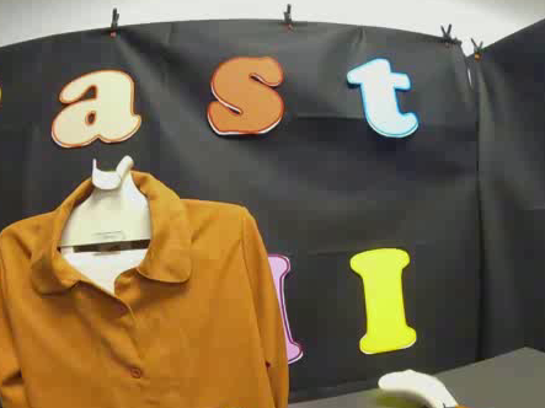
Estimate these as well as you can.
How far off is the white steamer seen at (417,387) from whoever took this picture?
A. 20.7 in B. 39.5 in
A

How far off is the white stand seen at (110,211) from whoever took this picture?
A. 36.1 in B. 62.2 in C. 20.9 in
C

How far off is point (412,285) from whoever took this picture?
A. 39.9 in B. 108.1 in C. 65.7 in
A

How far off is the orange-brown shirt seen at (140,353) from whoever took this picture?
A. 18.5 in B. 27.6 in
A

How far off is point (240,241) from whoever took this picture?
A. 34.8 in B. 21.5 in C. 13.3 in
B

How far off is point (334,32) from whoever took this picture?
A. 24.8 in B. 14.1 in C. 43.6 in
C

